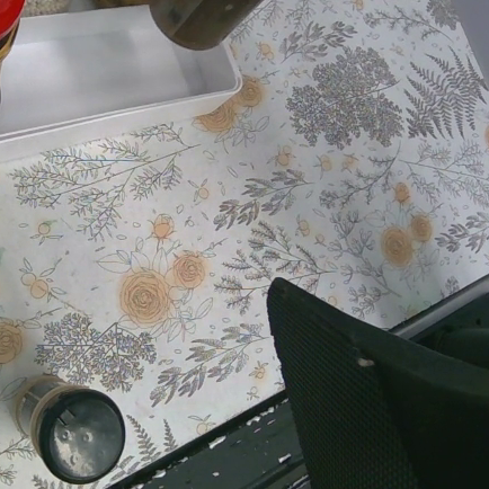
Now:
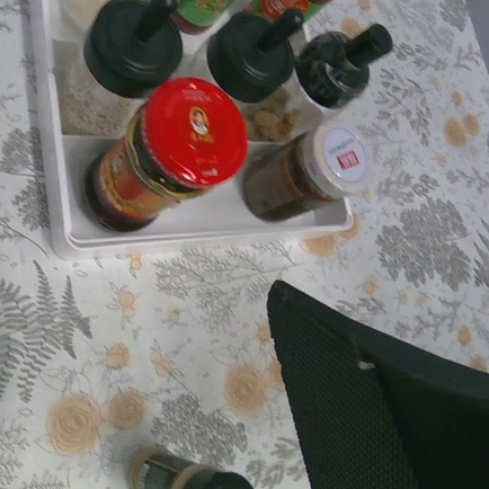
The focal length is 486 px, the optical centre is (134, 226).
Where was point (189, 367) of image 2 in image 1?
[73, 283]
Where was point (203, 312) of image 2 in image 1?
[80, 219]
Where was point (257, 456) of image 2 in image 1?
[169, 365]
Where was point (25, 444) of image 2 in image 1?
out of view
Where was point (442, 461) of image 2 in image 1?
on the gripper
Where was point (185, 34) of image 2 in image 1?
out of view
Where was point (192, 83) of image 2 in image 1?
out of view
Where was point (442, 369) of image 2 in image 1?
on the gripper
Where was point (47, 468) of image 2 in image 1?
out of view
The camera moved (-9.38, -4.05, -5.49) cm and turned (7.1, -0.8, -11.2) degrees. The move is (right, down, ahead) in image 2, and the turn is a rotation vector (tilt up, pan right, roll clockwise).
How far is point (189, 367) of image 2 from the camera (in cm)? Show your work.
In image 1: (73, 283)
Lens distortion: small
Corrected for the turn = (73, 283) rotated by (-7.1, 0.8, 11.2) degrees = (63, 332)
Shift in x = 63 - 189 = -126 px
Pixels from centre = 63 - 134 = -71 px
Depth = (focal length * move right - pixels from centre * move ahead) / shift = (486 * (-9.38) - (-71) * (-5.49)) / (-126) = (-4558.68 - 389.79) / (-126) = -4948.47 / (-126) = 39.3 cm
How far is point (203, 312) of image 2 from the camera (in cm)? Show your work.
In image 1: (80, 219)
Lens distortion: small
Corrected for the turn = (80, 219) rotated by (-7.1, 0.8, 11.2) degrees = (83, 269)
Shift in x = 83 - 203 = -120 px
Pixels from centre = 83 - 134 = -51 px
Depth = (focal length * move right - pixels from centre * move ahead) / shift = (486 * (-9.38) - (-51) * (-5.49)) / (-120) = (-4558.68 - 279.99) / (-120) = -4838.67 / (-120) = 40.3 cm
